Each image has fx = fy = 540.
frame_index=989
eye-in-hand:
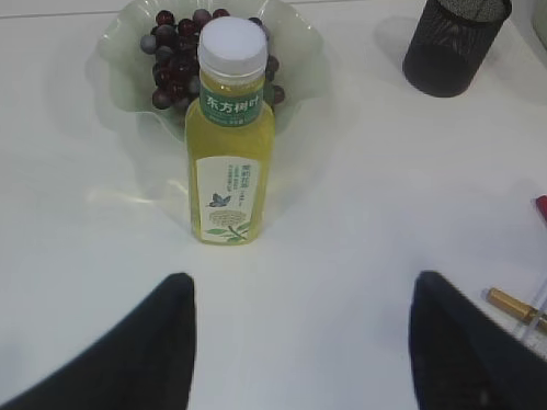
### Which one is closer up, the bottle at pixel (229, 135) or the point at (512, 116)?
The bottle at pixel (229, 135)

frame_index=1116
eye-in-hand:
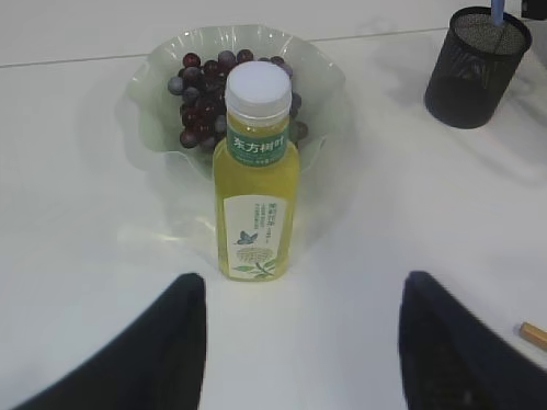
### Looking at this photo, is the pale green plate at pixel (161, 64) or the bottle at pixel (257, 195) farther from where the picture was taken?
The pale green plate

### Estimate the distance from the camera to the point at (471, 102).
About 0.561 m

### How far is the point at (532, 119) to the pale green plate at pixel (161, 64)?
About 0.418 m

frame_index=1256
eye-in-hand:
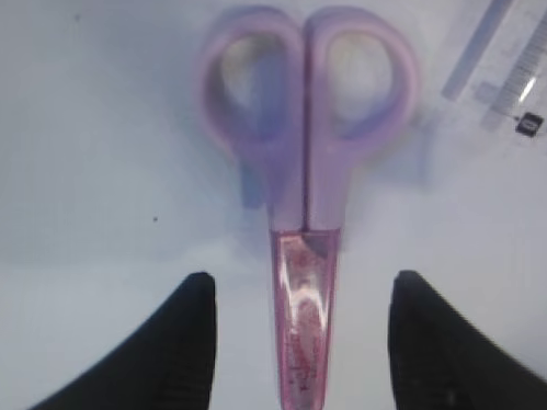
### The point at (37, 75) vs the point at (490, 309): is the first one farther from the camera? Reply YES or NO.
NO

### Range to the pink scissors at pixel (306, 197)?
About 0.139 m

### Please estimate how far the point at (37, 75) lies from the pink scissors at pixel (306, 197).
About 0.070 m

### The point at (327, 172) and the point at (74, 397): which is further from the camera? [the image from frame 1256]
The point at (327, 172)

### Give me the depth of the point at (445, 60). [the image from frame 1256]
About 0.125 m

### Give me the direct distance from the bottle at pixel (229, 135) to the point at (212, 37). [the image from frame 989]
About 0.067 m

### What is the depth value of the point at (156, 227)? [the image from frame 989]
About 0.469 m

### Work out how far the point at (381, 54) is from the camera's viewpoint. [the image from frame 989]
About 0.619 m

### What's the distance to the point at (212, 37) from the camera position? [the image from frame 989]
About 0.307 m

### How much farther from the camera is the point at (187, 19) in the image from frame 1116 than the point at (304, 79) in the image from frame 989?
0.150 m

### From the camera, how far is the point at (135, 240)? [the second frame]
About 0.490 m

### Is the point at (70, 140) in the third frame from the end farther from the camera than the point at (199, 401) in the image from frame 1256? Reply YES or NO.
YES

